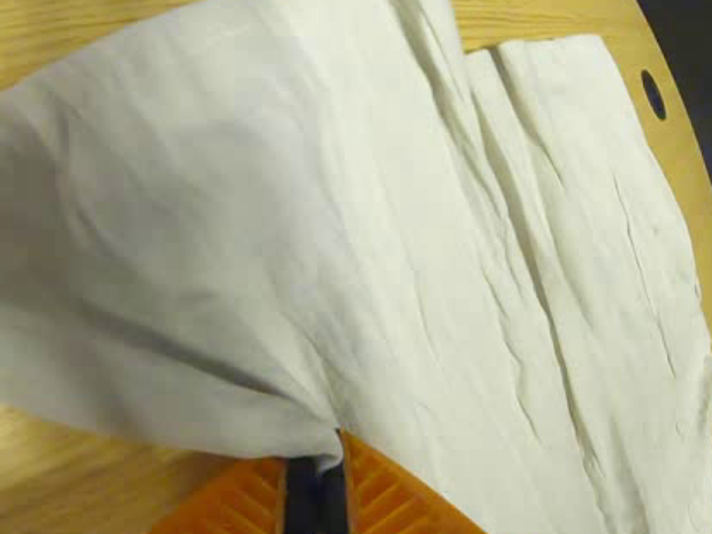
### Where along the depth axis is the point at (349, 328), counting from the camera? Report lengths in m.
0.168 metres

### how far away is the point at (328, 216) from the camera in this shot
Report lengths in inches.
6.7 inches

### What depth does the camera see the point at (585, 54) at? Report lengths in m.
0.350 metres

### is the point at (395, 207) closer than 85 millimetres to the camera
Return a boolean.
false

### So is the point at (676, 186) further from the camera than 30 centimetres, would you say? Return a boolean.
true

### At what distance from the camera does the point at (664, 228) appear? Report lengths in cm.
37.6 centimetres

